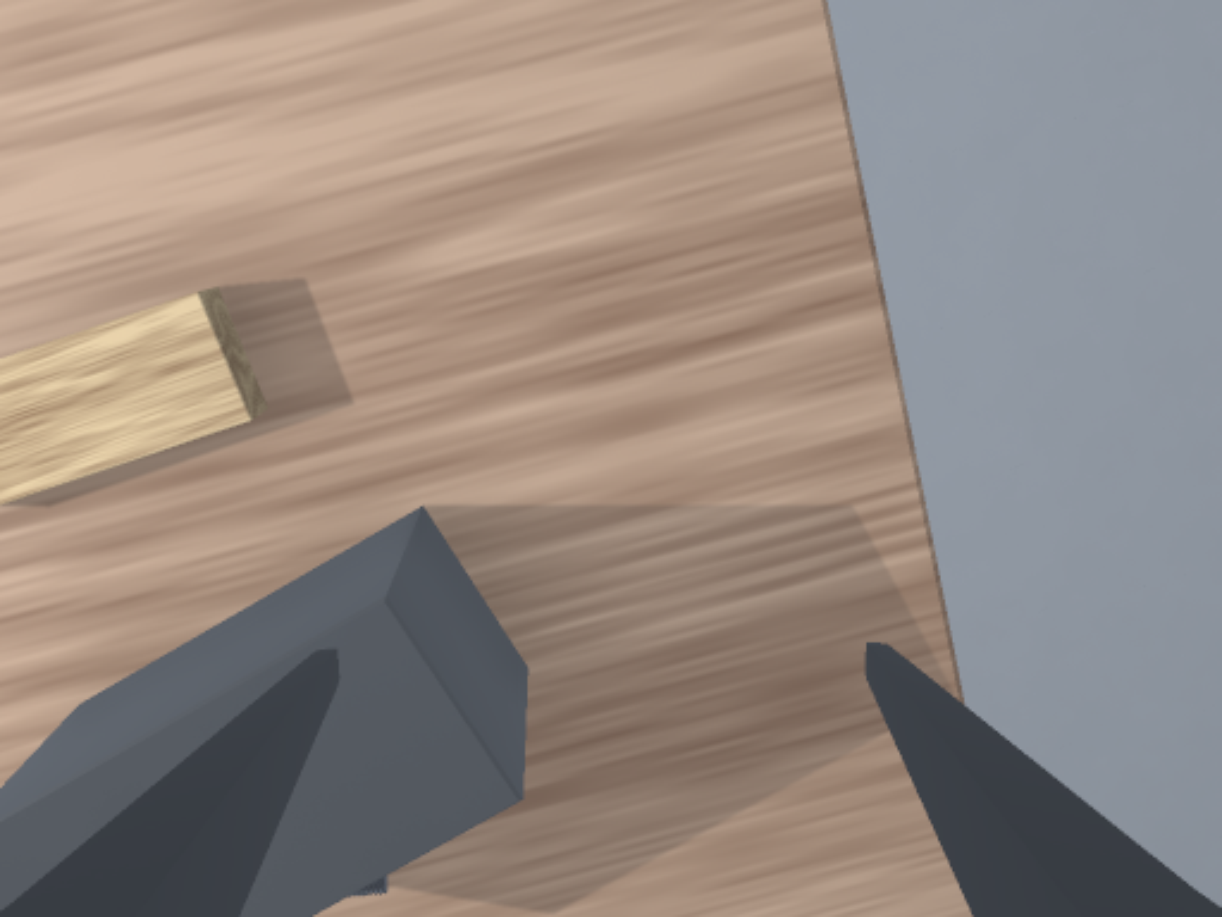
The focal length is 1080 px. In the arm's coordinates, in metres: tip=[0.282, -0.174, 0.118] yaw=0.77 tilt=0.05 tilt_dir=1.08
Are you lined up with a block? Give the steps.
Block: pixel (122, 392)
Spot straight below the gripper: (574, 434)
Gap right in the image ~ -0.108 m
Gap up in the image ~ 0.015 m
Image right, in the arm's axes = (cos(yaw), sin(yaw)) = (cos(0.77), sin(0.77)) = (0.718, 0.696)
Image up, in the arm's axes = (-sin(yaw), cos(yaw)) = (-0.696, 0.718)
Move = gap right * image right + gap up * image up = -0.108 * (0.718, 0.696) + 0.015 * (-0.696, 0.718) = (-0.088, -0.064) m
Goal = tip + move = (0.282, -0.174) + (-0.088, -0.064) = (0.194, -0.238) m
Length of the move = sqrt((-0.088)**2 + (-0.064)**2) = 0.109 m
Lined up (within 0.02 m)? 0.109 >= 0.02, so no
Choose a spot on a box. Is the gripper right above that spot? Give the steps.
Box: pixel (373, 755)
Spot straight below the gripper: (574, 434)
Gap right in the image ~ -0.044 m
Gap up in the image ~ -0.053 m
Image right, in the arm's axes = (cos(yaw), sin(yaw)) = (cos(0.77), sin(0.77)) = (0.718, 0.696)
Image up, in the arm's axes = (-sin(yaw), cos(yaw)) = (-0.696, 0.718)
Move = gap right * image right + gap up * image up = -0.044 * (0.718, 0.696) + (-0.053) * (-0.696, 0.718) = (0.005, -0.069) m
Goal = tip + move = (0.282, -0.174) + (0.005, -0.069) = (0.287, -0.243) m
Length of the move = sqrt(0.005**2 + (-0.069)**2) = 0.069 m
Lined up (within 0.02 m)? 0.069 >= 0.02, so no
